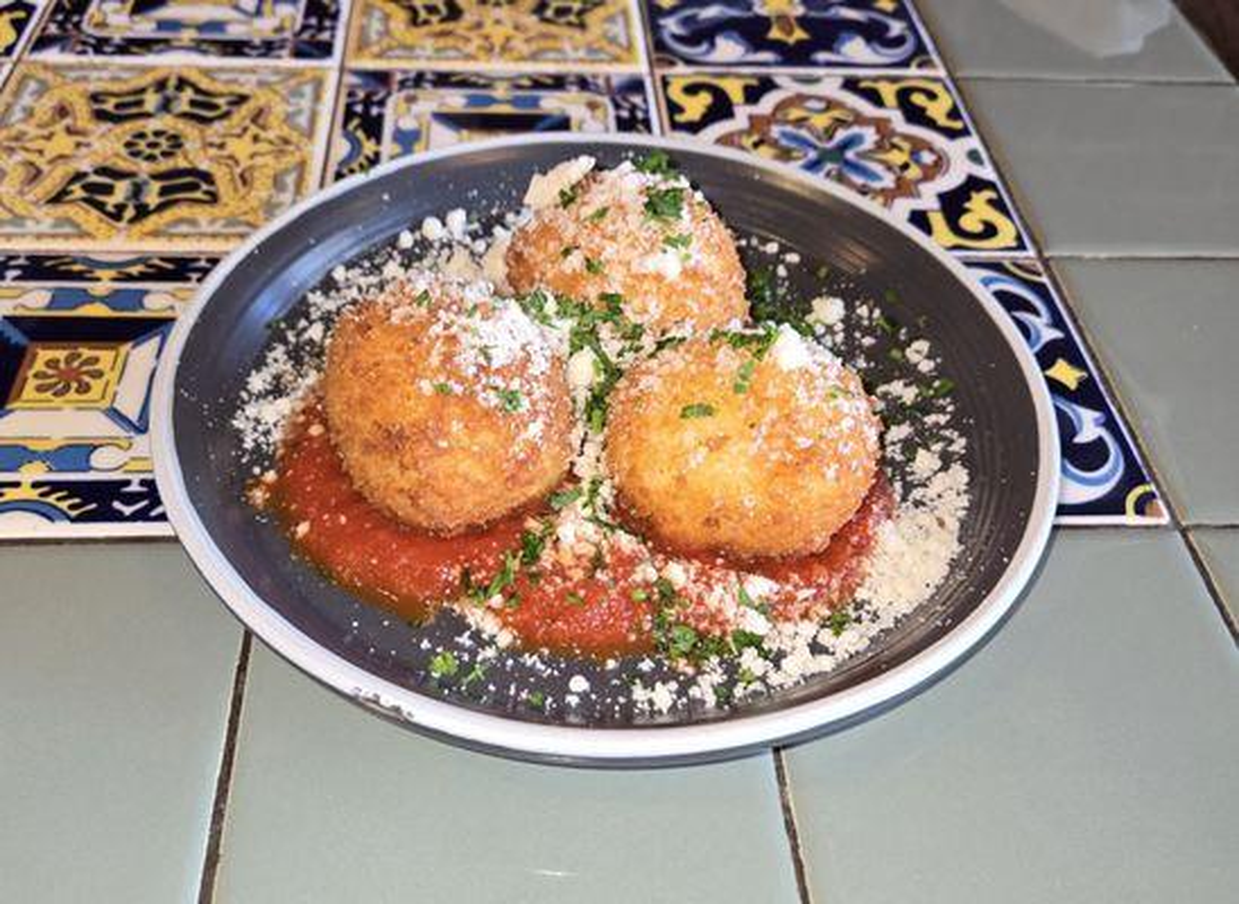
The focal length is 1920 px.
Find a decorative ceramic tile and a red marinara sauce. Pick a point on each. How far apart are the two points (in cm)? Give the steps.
Decorative ceramic tile: at (860, 145), depth ≈ 66.3 cm
Red marinara sauce: at (541, 595), depth ≈ 44.5 cm
Gap in the image plane ≈ 17.2 cm
Depth gap = 66.3 - 44.5 = 21.8 cm
Distance = √(gap in the image plane² + depth gap²) = √(17.2² + 21.8²) = 27.8 cm
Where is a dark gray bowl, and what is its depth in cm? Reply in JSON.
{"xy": [392, 645], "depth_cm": 43.0}
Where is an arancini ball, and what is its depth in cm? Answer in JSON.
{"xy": [742, 444], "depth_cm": 44.6}
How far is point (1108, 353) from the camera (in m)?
0.573
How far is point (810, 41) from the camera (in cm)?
73.2
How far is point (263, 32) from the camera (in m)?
0.705
